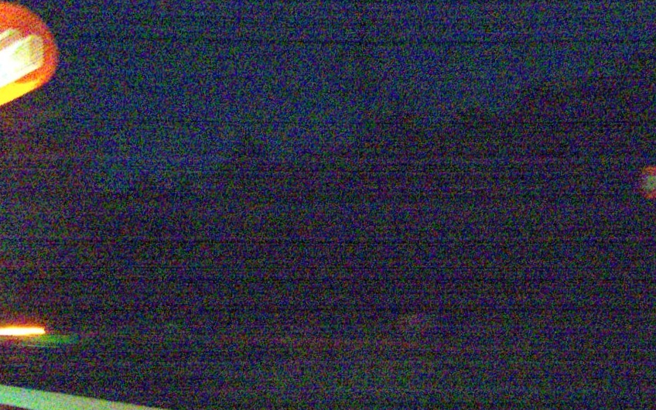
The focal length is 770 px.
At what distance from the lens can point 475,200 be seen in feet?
111

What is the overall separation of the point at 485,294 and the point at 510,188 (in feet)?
16.0

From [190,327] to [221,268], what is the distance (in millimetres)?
4545

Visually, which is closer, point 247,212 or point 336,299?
point 336,299

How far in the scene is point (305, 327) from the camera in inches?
1582

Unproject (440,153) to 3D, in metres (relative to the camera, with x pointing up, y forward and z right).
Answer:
(2.61, 40.29, 5.89)

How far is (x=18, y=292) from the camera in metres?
70.0

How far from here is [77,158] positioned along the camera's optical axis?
37.7ft

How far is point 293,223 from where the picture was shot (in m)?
47.0

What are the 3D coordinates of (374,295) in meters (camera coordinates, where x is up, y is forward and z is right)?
(-4.35, 38.36, 2.37)

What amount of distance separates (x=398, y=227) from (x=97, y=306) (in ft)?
92.6

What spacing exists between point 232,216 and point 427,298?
48.4ft

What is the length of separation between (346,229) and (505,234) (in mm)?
11909

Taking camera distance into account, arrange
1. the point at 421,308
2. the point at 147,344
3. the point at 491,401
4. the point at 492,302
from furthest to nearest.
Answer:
the point at 147,344 > the point at 421,308 > the point at 492,302 > the point at 491,401

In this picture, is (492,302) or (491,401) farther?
(492,302)

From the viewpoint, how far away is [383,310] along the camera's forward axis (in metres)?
38.0

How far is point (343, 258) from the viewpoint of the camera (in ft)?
129

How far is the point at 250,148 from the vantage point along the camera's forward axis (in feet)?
171

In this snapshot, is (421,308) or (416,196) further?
(416,196)

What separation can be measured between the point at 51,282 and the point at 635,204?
172 ft

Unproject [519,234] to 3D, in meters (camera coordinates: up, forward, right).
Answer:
(-1.15, 31.94, 8.06)

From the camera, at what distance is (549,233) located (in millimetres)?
30774

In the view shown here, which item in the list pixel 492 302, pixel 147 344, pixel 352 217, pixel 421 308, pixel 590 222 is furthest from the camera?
pixel 147 344
